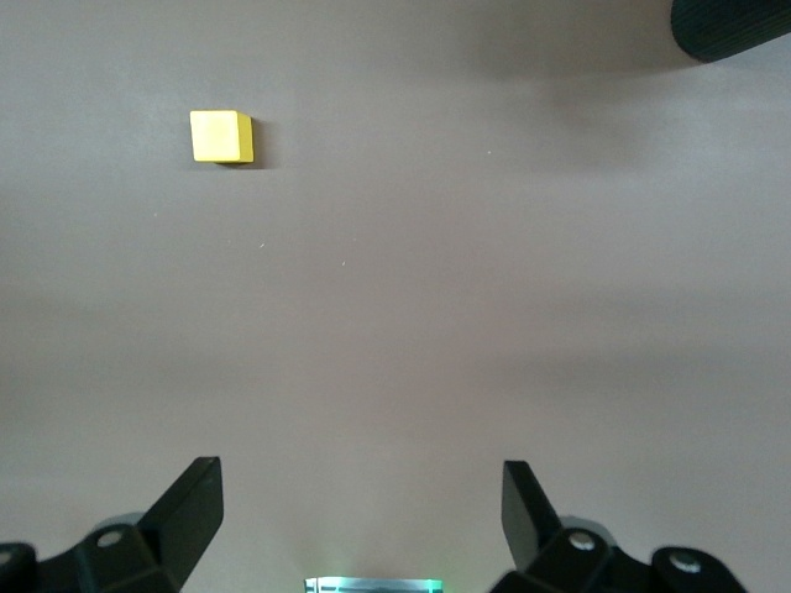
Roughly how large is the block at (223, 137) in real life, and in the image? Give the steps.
Real span ≈ 6.2 cm
Opposite edges: (192, 137), (252, 137)
Span in the image = 252 - 192 = 60 px
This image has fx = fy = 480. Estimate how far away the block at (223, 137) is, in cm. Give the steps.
Distance from the camera = focal length × real span / span in the image = 480 × 6.2 / 60 = 49.6 cm
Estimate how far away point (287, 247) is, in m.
0.565
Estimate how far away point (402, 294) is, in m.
0.575
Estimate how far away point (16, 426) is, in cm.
62.8
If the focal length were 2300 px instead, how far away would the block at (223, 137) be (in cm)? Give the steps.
Distance from the camera = focal length × real span / span in the image = 2300 × 6.2 / 60 = 237.7 cm
